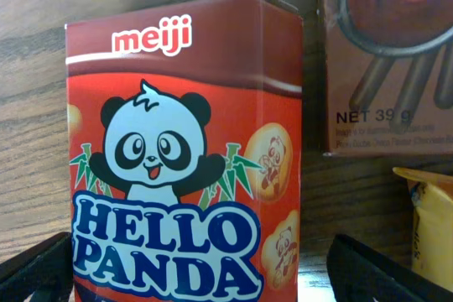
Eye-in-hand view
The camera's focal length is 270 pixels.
- To keep the yellow packet at (438, 191) in view, which half of the photo should you cover, the left or right?
Options: right | left
- left
- Moving the yellow packet at (438, 191) away from the photo's centre by pushing: which side is the pusher on, right or left?
Options: left | right
- left
